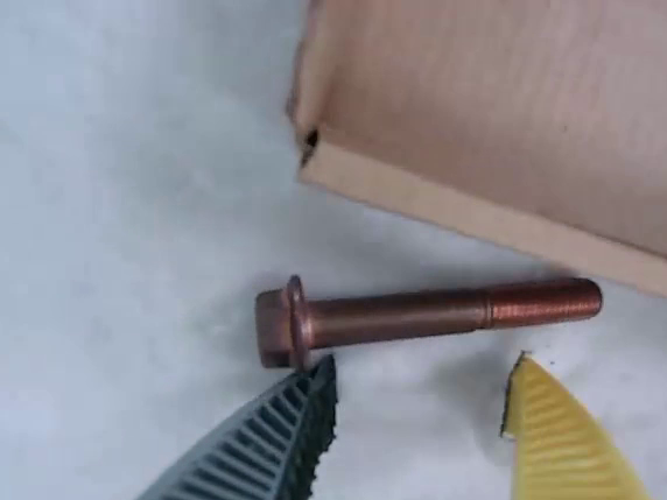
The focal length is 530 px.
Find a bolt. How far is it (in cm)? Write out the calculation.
Location: (422, 316)
Edges: (255, 322), (564, 322)
Span in pixels = 564 - 255 = 309 px
Real span ≈ 7.4 cm
Depth = focal length × real span / span in pixels = 530 × 7.4 / 309 = 12.7 cm
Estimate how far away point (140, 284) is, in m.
0.118
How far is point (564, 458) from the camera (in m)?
0.095
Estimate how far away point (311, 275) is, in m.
0.124
